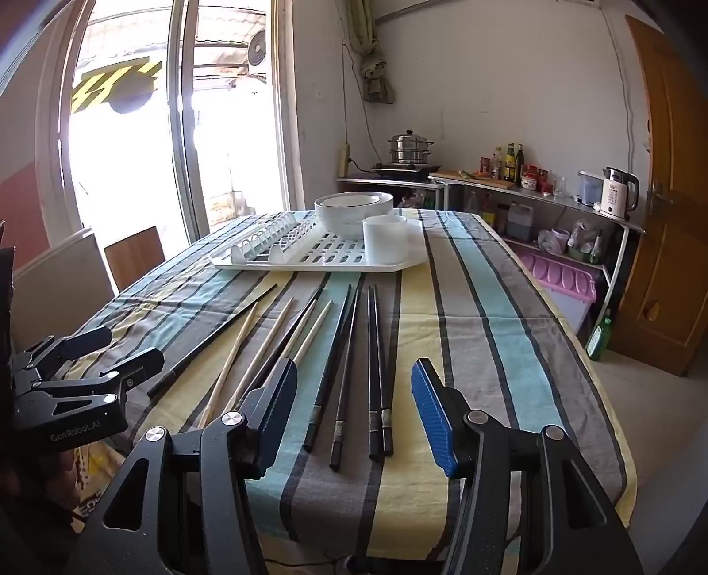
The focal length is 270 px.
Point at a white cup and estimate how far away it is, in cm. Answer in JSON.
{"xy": [384, 232], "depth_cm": 37.9}
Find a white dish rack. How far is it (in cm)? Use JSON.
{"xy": [308, 240], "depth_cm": 53.5}
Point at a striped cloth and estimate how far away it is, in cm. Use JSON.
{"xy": [470, 310], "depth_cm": 30.8}
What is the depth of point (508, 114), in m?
1.207
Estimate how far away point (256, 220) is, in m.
0.755
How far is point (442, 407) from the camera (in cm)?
8.2
